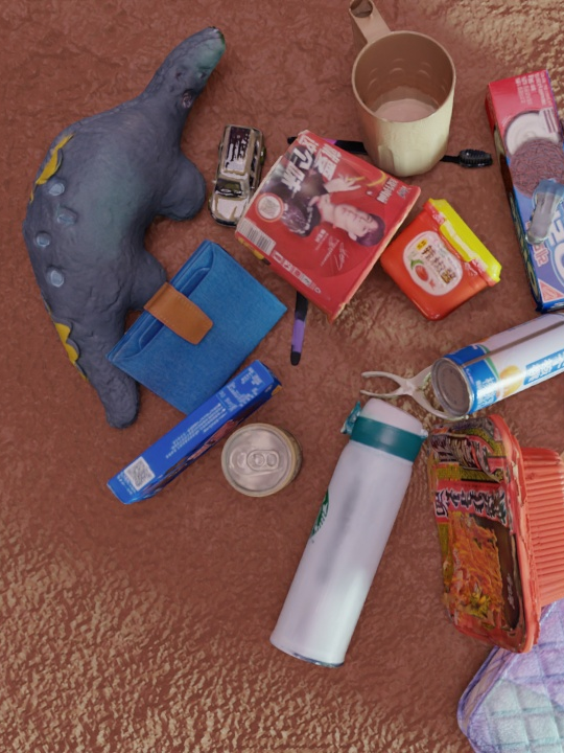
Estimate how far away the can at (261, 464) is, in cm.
80.0
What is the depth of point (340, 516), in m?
0.789
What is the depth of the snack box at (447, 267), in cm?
84.2
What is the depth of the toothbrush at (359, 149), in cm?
87.3
